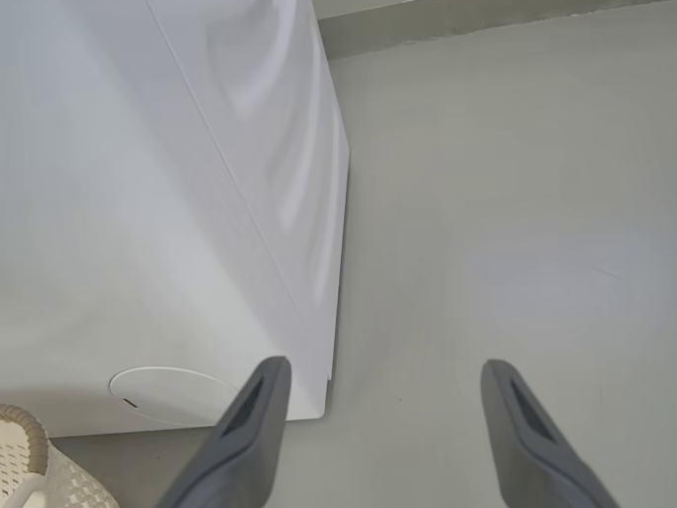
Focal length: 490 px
1. Depth check: which is nearer the camera, the surface at (421, 221) or the surface at (469, 413)?
the surface at (469, 413)
2. Depth to the surface at (647, 359), please.
around 38.5 centimeters
3. Could you figure out which of the surface at (191, 46) and the surface at (557, 165) is farther away?
the surface at (557, 165)
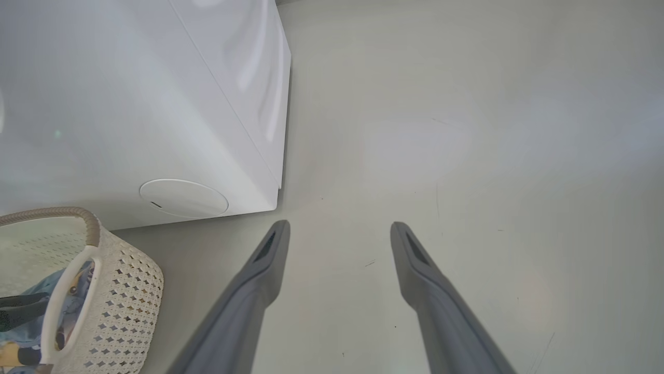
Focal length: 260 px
4. Depth check: which is nearer the camera, the surface at (142, 156) or the surface at (94, 34)?
the surface at (94, 34)
5. Depth to the surface at (551, 151), please.
around 35.8 centimeters
6. Could you figure out which of the surface at (98, 27) and the surface at (294, 212) is farther away?
the surface at (294, 212)
